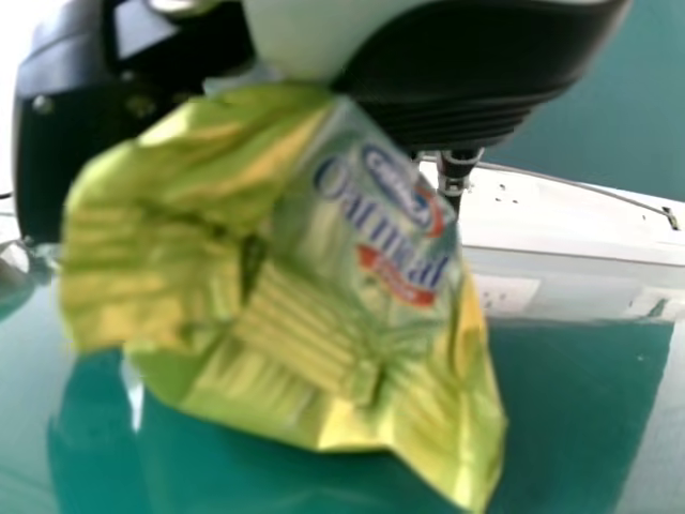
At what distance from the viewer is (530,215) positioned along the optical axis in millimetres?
449

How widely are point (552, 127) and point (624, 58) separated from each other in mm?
177

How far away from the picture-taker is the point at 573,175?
51.9 centimetres

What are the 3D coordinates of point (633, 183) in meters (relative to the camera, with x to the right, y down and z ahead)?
(0.400, -0.110, 0.522)

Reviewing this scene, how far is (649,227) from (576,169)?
13.0 cm

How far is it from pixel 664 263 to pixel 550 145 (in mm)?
222

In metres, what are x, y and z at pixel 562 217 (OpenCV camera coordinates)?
(0.237, -0.048, 0.451)

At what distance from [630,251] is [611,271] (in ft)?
0.309

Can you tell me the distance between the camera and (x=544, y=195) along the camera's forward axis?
468mm

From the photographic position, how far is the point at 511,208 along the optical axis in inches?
17.76

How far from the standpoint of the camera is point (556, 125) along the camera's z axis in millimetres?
508

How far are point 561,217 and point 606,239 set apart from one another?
6.4 centimetres

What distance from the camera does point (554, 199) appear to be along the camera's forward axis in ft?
1.530

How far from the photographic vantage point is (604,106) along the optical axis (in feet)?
1.649

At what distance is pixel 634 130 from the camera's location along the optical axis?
50.9 centimetres

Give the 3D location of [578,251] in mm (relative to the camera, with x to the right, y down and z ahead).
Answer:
(252, -8, 440)

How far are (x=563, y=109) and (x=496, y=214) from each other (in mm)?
212

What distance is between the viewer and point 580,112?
50.5cm
